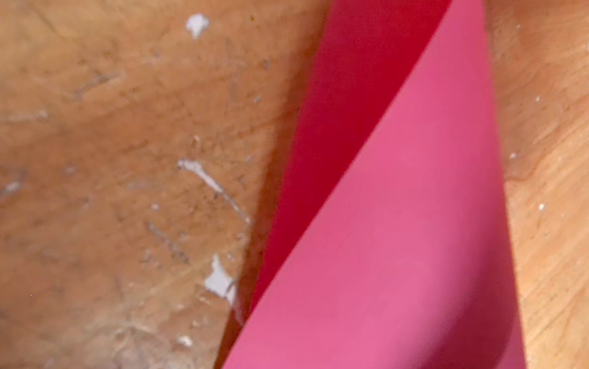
**Does the spot at pixel (177,276) lie beyond 0.2 m of the camera?**
no

**Estimate the distance from the camera to the spot at pixel (133,126). Report lengths in metres. Just the number.**
0.077

**Roughly how far is the spot at pixel (81,40) from the spot at pixel (212,303) in the actual scene (metres)? Just the number.**
0.049

**The spot at pixel (81,40) is how far from the camera (metres)? Just the number.**
0.072

**Checking: how far is the spot at pixel (280,0) from the spot at pixel (133,126) (metres)? Just the number.**
0.042

